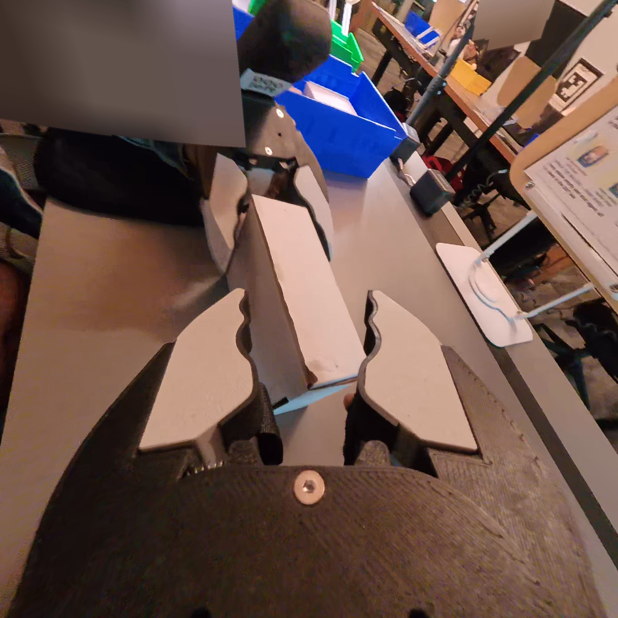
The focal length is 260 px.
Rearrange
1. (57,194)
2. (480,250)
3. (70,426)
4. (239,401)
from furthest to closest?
(480,250) → (57,194) → (70,426) → (239,401)

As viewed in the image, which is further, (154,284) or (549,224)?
(549,224)

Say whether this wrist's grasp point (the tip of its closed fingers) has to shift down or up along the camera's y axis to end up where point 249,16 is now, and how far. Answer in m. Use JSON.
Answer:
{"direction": "up", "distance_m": 0.461}

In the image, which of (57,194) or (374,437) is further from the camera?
(57,194)

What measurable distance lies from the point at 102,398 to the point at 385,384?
0.213 metres

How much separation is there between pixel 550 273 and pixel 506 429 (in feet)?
9.362

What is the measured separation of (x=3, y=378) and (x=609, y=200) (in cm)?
69.3

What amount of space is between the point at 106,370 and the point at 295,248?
17.4 cm

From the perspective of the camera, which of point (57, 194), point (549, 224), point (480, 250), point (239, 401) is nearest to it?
point (239, 401)

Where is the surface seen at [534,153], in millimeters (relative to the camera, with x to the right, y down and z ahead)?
(368, -254, 423)

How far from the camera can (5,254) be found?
244 mm

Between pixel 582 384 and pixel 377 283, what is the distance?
2.287m

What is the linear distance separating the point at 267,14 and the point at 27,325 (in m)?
0.265

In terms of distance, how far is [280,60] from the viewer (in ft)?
0.557

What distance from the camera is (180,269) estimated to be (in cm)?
26.7

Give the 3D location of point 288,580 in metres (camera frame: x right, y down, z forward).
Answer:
(-0.003, 0.041, 0.039)

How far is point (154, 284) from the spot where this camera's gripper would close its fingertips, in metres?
0.181

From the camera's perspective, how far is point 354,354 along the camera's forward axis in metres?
0.176

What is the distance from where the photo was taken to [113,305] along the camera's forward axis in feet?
0.734

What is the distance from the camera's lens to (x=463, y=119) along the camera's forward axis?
1777mm

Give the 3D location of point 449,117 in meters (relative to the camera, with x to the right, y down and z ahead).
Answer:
(0.984, -1.341, 1.817)

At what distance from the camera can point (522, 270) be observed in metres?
2.010

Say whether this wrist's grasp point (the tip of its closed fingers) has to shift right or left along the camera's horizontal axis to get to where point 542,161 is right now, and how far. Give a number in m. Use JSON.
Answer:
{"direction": "right", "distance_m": 0.373}

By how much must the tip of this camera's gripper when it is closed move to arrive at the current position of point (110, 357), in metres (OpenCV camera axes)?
(-0.157, 0.047, 0.060)

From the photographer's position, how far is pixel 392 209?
0.524 m

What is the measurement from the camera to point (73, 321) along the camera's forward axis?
8.12 inches

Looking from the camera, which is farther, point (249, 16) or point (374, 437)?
point (249, 16)
